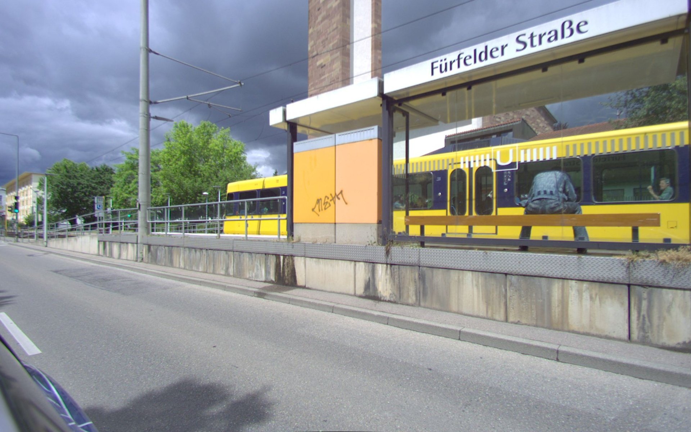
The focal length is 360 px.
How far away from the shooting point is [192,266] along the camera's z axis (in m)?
9.45

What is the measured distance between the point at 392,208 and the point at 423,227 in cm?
56

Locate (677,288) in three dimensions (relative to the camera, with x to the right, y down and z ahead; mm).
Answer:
(3219, 688, 3432)

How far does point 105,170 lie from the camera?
66.4 metres

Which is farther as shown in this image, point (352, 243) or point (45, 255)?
point (45, 255)

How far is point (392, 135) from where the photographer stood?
5.84 meters

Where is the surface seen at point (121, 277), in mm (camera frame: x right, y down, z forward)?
(-5897, 1637, 9660)

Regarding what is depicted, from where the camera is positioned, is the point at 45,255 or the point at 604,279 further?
the point at 45,255

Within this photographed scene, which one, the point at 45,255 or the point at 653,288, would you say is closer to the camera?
the point at 653,288

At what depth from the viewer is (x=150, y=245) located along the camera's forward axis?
36.9ft

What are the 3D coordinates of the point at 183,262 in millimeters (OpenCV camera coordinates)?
(-4292, 1264, 9837)

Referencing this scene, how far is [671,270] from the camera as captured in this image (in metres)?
3.45

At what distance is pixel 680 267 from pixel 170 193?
38.4 meters

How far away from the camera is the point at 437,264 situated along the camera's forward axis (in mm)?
5007

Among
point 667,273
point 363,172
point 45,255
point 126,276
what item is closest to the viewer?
point 667,273

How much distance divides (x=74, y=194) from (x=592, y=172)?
74128 mm

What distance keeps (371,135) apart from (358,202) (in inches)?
43.1

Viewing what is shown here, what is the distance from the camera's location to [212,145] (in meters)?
44.5

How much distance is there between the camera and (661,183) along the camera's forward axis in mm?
7759

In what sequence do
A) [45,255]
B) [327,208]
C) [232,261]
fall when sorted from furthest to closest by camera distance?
1. [45,255]
2. [232,261]
3. [327,208]

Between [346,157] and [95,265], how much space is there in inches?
433

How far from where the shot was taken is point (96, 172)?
65.5 metres

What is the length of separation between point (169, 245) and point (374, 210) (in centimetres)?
718
